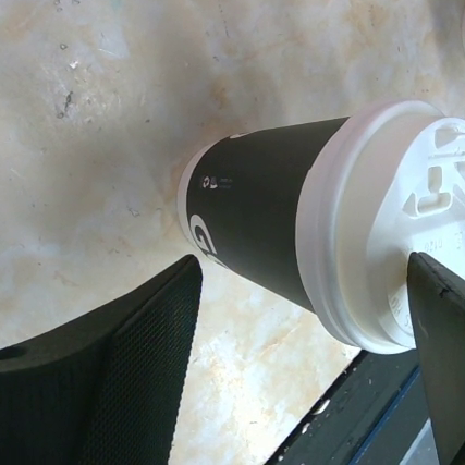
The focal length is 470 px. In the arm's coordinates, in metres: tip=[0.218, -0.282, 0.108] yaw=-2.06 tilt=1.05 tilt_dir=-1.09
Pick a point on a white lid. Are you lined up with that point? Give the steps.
White lid: pixel (400, 187)
Going straight down, the gripper lands at: (303, 264)
Error right in the image ≈ 0.012 m
Error up in the image ≈ 0.024 m
Image right, in the arm's axes = (cos(yaw), sin(yaw)) = (cos(-2.06), sin(-2.06)) = (-0.470, -0.883)
Image up, in the arm's axes = (-sin(yaw), cos(yaw)) = (0.883, -0.470)
Move = error right × image right + error up × image up = 0.012 × (-0.470, -0.883) + 0.024 × (0.883, -0.470) = (0.016, -0.022) m
New position = tip + move = (0.218, -0.282) + (0.016, -0.022) = (0.234, -0.304) m
Distance to move = √(0.016² + (-0.022)²) = 0.027 m
Lined up (within 0.02 m)? 0.027 ≥ 0.02, so no
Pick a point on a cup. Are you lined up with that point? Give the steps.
Cup: pixel (314, 200)
Going straight down, the gripper lands at: (303, 264)
Error right in the image ≈ -0.005 m, ignoring height (the point only appears right of the landing spot because of the viewpoint)
Error up in the image ≈ 0.021 m
Image right, in the arm's axes = (cos(yaw), sin(yaw)) = (cos(-2.06), sin(-2.06)) = (-0.470, -0.883)
Image up, in the arm's axes = (-sin(yaw), cos(yaw)) = (0.883, -0.470)
Move = error right × image right + error up × image up = -0.005 × (-0.470, -0.883) + 0.021 × (0.883, -0.470) = (0.021, -0.005) m
New position = tip + move = (0.218, -0.282) + (0.021, -0.005) = (0.239, -0.287) m
Distance to move = √(0.021² + (-0.005)²) = 0.022 m
Lined up (within 0.02 m)? 0.022 ≥ 0.02, so no
